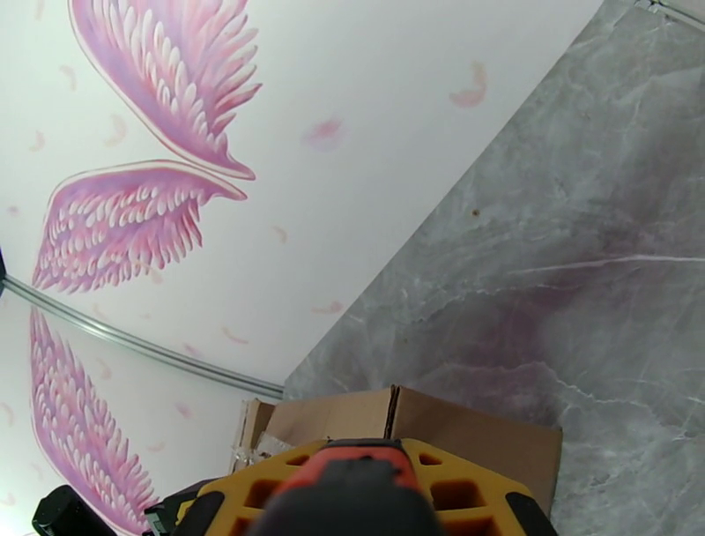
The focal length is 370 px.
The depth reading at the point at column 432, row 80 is 16.6in.
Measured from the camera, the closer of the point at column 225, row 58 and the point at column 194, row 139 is the point at column 225, row 58.
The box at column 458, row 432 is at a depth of 7.2in.
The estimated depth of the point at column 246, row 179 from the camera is 21.1in.
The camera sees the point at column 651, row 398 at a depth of 7.0in.
